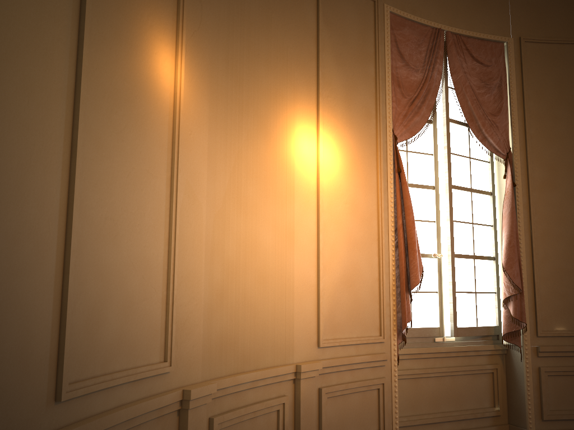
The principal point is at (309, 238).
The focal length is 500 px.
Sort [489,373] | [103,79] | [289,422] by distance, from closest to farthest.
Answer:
[103,79]
[289,422]
[489,373]

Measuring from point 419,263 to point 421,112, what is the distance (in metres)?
1.31

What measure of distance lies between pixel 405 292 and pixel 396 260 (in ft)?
0.99

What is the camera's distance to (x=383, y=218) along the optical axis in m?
3.89

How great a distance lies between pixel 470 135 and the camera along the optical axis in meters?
4.68

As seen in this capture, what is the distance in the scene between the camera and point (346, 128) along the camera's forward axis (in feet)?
12.3

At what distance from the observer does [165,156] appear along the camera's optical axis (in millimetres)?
2216

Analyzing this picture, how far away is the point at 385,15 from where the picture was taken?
4.18m

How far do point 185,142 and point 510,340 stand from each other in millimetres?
3438

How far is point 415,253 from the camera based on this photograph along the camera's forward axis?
3.86 meters

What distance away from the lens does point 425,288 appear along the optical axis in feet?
14.2

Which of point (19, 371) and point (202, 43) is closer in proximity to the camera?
point (19, 371)

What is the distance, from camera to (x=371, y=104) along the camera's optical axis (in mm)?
3971

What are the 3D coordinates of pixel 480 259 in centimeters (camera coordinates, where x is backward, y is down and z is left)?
(-455, 20, -156)

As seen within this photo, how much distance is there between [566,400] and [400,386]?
1.52 m

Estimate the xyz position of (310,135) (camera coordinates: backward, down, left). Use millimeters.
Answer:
(-3450, -714, -2)

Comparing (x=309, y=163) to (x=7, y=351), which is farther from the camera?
(x=309, y=163)

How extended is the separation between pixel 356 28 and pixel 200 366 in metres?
2.90

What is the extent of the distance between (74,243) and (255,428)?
5.46 feet

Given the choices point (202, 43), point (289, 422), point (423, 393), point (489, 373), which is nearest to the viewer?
point (202, 43)

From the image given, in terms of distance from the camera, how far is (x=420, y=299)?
4311 mm

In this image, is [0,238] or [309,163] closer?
[0,238]

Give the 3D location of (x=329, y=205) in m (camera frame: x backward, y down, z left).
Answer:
(-3.54, -0.23, -0.14)
